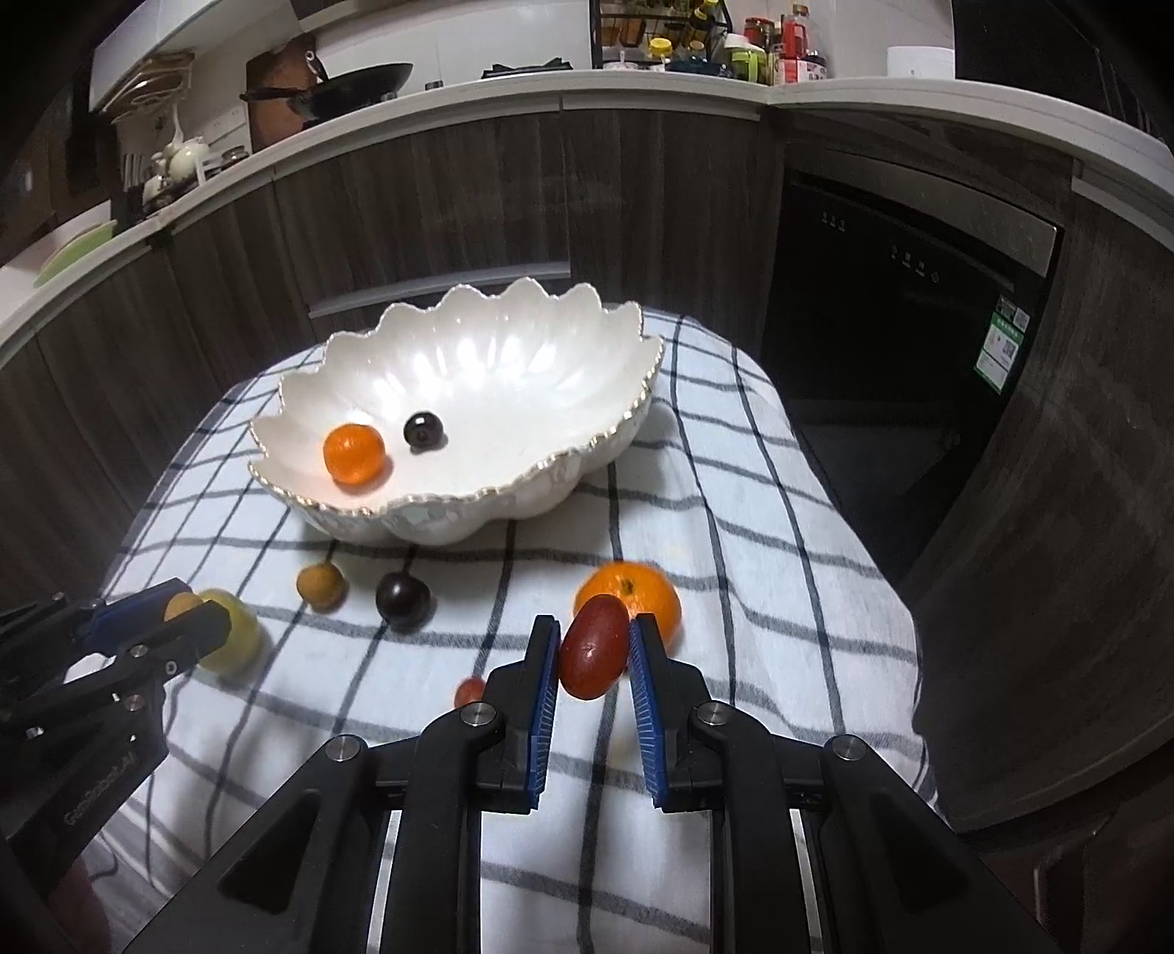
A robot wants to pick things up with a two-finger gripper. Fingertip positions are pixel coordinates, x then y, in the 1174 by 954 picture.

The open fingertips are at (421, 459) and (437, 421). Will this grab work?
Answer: Yes

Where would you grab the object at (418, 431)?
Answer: [[398, 441], [456, 440]]

